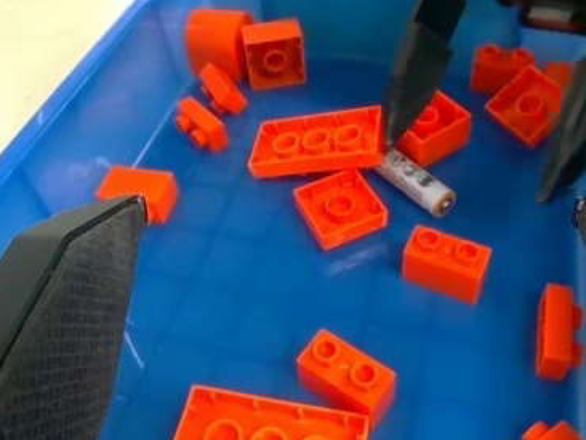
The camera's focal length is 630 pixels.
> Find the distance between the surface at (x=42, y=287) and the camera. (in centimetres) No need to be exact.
around 7 cm
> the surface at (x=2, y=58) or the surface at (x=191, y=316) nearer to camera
the surface at (x=191, y=316)
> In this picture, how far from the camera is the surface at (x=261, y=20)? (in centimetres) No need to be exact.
around 34 cm
